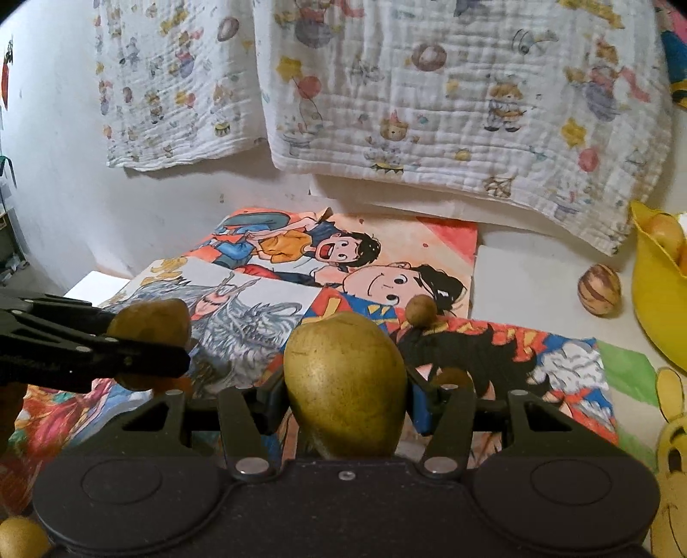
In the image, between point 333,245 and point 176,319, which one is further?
point 333,245

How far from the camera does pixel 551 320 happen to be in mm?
256

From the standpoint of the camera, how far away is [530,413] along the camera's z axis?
0.250 ft

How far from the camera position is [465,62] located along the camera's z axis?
241 mm

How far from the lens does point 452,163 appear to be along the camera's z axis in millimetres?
311

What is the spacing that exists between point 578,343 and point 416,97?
0.284 m

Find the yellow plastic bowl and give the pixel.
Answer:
[657,301]

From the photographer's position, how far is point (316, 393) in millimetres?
106

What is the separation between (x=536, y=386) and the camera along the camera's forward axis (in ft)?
0.663

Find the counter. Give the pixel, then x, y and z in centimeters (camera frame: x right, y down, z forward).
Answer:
[524,275], at (19.3, -2.2, 31.4)

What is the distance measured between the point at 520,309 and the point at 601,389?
115 mm

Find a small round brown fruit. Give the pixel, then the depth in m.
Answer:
(422, 309), 0.255 m

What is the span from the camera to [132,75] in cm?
39.6

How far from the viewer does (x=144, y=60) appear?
370mm

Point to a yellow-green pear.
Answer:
(346, 386)

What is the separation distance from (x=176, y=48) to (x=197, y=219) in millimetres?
333

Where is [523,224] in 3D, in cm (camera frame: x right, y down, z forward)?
(20.6, -8.3, 33.0)

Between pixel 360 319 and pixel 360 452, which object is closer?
pixel 360 452

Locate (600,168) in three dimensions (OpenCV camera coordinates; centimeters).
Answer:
(25.7, -12.9, 23.1)

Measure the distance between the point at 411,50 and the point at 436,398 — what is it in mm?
325
